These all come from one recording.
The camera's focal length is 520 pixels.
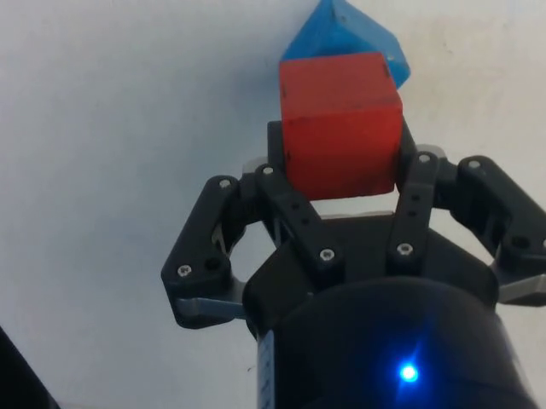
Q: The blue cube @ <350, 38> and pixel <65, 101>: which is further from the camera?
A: Pixel <65, 101>
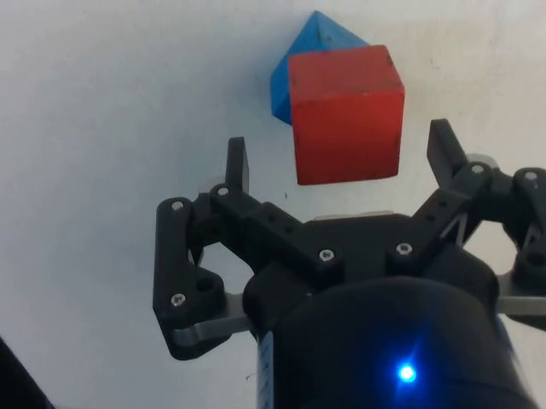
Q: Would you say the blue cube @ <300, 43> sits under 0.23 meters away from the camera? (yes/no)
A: No
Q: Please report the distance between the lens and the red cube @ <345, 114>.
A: 0.224 meters
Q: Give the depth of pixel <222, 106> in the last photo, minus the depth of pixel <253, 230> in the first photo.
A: -0.075 meters
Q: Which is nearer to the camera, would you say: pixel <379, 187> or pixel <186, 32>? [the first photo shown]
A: Pixel <379, 187>
